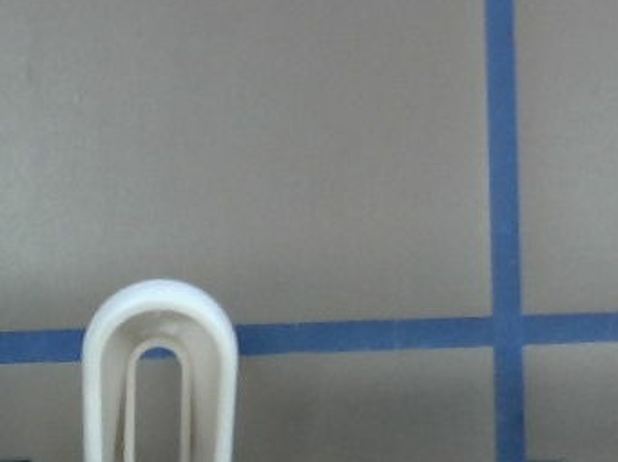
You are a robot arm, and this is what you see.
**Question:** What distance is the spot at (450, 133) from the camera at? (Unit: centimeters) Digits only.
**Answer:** 27.4

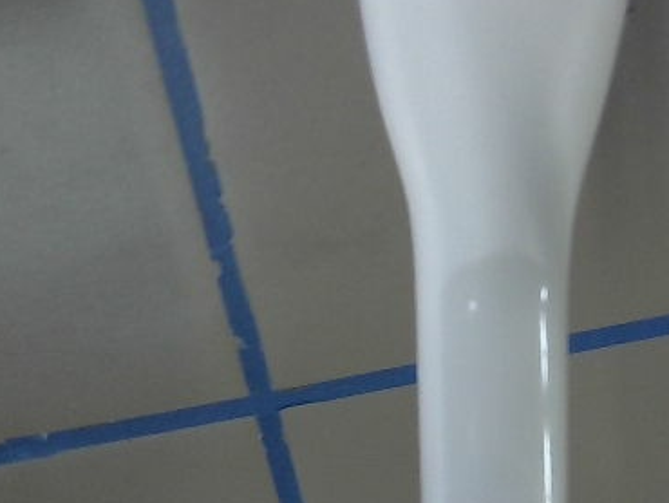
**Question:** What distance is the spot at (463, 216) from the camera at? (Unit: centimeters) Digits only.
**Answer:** 11.4

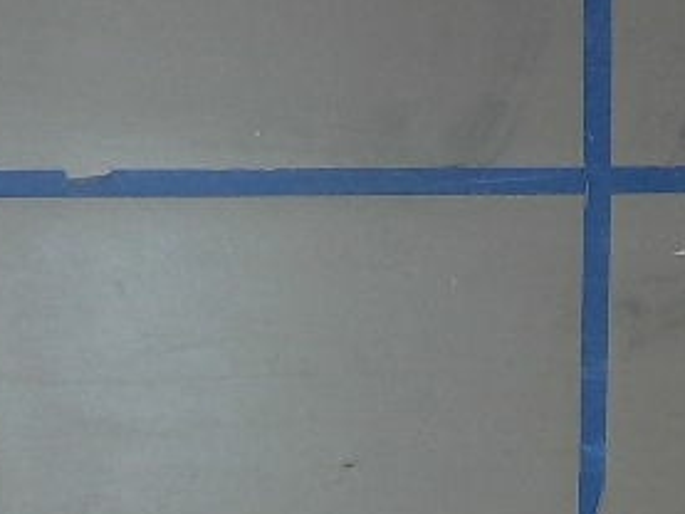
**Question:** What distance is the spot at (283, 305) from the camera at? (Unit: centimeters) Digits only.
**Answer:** 43.3

